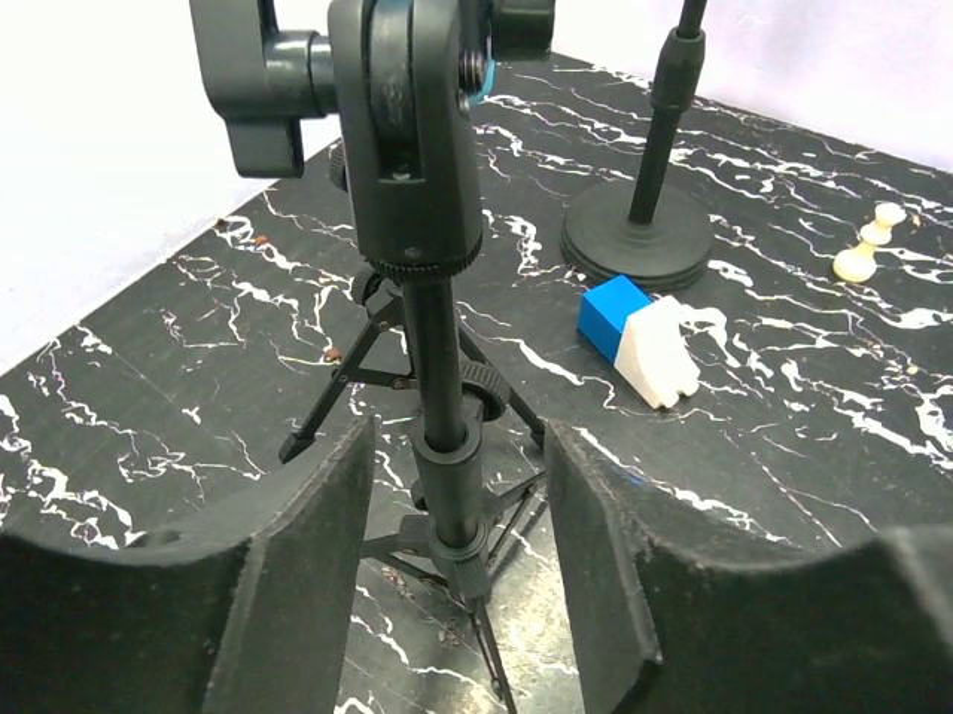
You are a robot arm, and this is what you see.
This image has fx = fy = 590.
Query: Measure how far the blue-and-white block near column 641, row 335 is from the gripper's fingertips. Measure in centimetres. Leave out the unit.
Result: 20.9
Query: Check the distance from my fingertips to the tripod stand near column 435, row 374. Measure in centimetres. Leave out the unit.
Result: 3.1
